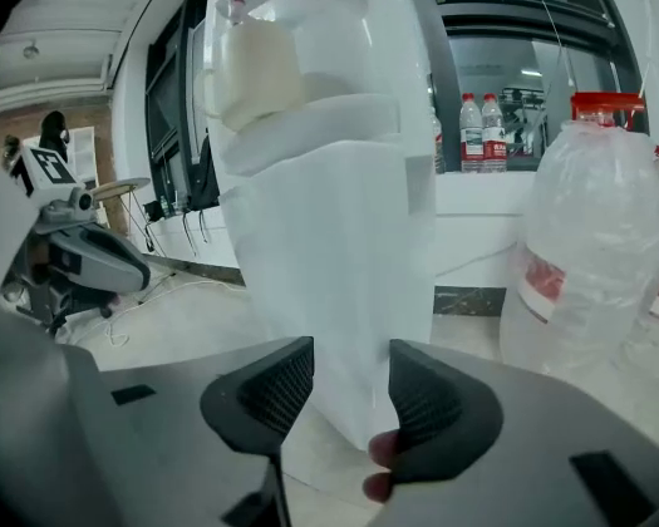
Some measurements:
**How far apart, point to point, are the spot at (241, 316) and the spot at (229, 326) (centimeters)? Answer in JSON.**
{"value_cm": 5.8}

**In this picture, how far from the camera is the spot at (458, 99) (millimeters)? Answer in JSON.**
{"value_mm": 409}

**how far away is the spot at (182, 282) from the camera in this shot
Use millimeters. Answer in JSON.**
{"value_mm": 1026}

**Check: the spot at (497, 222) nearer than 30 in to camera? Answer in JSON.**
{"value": true}

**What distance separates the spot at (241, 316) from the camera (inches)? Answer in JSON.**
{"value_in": 25.8}

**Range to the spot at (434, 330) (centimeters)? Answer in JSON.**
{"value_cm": 44.2}

